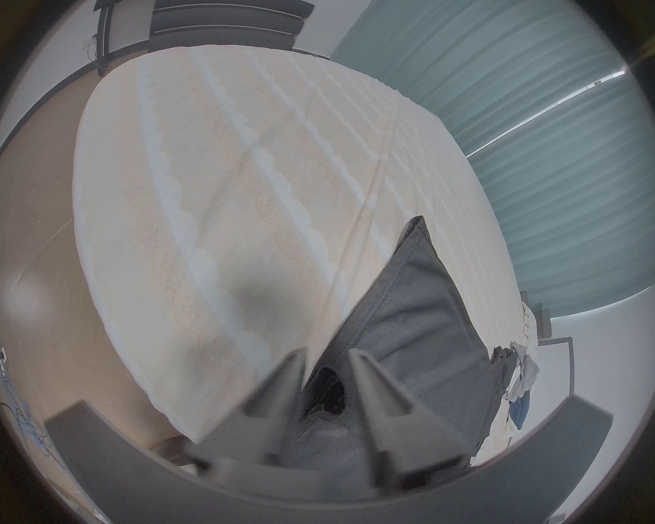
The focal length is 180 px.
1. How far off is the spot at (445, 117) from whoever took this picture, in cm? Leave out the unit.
94.5
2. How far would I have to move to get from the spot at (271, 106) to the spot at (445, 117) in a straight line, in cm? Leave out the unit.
156.0
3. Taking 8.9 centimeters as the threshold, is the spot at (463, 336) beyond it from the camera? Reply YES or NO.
YES
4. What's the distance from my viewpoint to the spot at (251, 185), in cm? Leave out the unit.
11.9
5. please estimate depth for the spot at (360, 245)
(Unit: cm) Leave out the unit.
15.3
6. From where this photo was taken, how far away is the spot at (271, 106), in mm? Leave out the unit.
149
